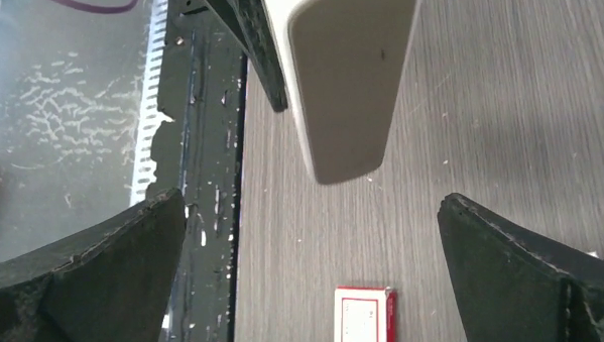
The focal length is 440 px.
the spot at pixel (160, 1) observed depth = 48.1 centimetres.
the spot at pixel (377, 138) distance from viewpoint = 13.3 centimetres.
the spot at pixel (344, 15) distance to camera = 7.7 centimetres.
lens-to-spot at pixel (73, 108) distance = 51.6 centimetres.
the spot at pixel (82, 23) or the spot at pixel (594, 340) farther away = The spot at pixel (82, 23).
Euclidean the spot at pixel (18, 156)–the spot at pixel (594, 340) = 62.4 centimetres.
